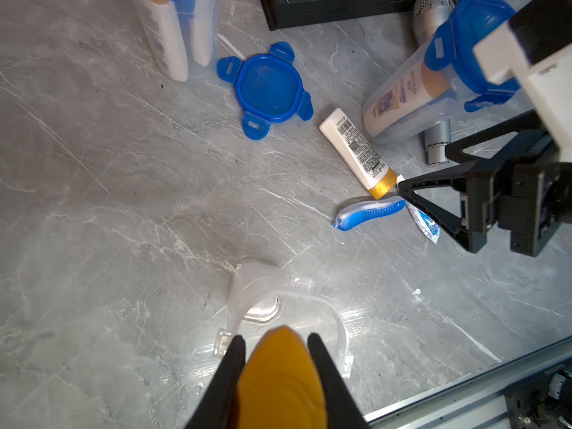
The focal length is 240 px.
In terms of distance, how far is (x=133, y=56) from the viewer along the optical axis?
0.868ft

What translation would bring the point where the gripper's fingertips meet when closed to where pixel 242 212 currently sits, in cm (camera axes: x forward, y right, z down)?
(18.9, -4.9, -5.1)

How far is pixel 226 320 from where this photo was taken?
0.885 ft

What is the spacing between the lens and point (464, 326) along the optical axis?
0.359m

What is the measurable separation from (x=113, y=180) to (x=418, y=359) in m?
0.431

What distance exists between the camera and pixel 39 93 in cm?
23.7

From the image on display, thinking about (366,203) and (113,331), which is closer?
(113,331)

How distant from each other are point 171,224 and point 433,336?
1.220ft

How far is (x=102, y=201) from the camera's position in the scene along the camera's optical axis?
24.5cm

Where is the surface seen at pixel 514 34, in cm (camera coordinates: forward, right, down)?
(15.2, 14.1, -10.4)

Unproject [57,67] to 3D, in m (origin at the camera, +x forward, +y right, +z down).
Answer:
(0.243, -0.243, -0.146)

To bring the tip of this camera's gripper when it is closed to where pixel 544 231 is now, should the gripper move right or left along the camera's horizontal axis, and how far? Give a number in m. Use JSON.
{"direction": "right", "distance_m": 0.182}

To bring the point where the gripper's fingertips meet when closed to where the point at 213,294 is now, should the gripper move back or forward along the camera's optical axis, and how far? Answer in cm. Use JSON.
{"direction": "forward", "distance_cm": 17.2}

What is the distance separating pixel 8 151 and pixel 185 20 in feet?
0.700

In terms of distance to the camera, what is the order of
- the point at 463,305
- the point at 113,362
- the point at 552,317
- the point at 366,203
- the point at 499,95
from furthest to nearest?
the point at 552,317
the point at 463,305
the point at 366,203
the point at 113,362
the point at 499,95

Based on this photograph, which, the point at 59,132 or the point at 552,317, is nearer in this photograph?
the point at 59,132

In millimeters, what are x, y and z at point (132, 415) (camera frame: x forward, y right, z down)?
(239, -155, 190)

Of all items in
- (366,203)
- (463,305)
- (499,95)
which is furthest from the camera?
(463,305)

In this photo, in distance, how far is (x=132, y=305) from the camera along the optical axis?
24.6 centimetres

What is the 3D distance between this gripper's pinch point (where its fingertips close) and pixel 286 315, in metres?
0.204

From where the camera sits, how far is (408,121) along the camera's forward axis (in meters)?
0.278

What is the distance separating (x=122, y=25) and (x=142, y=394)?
378 mm

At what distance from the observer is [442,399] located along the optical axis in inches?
13.43

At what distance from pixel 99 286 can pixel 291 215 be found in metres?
0.218

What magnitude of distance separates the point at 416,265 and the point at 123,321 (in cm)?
36.7

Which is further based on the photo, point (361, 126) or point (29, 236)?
point (361, 126)

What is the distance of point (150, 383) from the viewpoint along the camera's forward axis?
24.5cm
